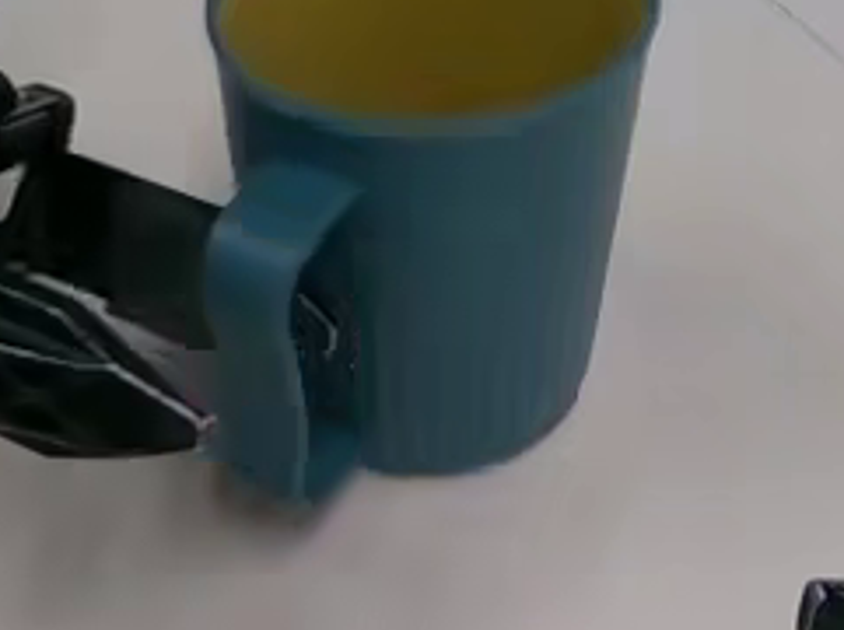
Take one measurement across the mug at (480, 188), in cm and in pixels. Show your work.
True span ≈ 6.8 cm
Edge pixels: (240, 185), (622, 190)
Span in the image = √((622 − 240)² + (190 − 185)²) = 382 px
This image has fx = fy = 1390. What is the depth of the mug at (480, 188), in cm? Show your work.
Distance = focal length × true span / span in the image = 1390 × 6.8 / 382 = 24.7 cm
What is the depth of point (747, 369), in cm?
30.1
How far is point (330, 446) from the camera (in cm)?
25.7
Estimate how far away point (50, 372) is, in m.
0.216
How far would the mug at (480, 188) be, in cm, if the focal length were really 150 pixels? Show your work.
Distance = focal length × true span / span in the image = 150 × 6.8 / 382 = 2.7 cm
